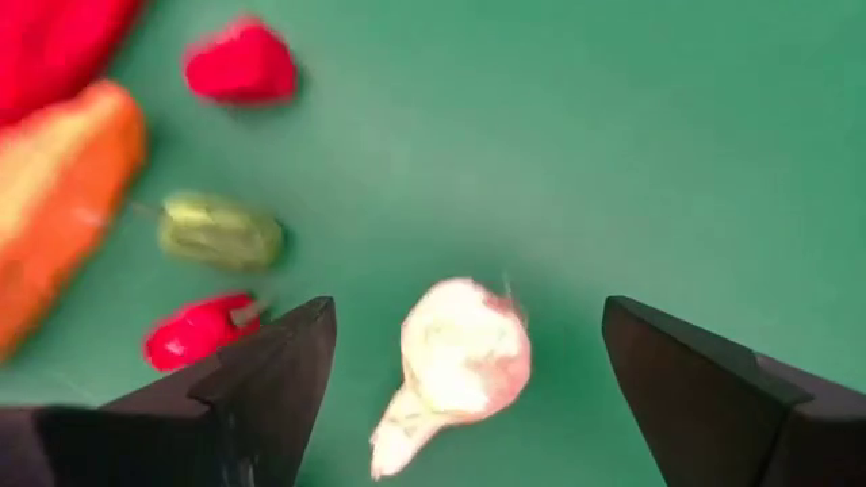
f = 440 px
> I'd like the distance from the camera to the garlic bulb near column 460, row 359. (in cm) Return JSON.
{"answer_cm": 12}
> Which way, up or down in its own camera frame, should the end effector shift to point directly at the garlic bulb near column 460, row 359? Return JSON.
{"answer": "down"}
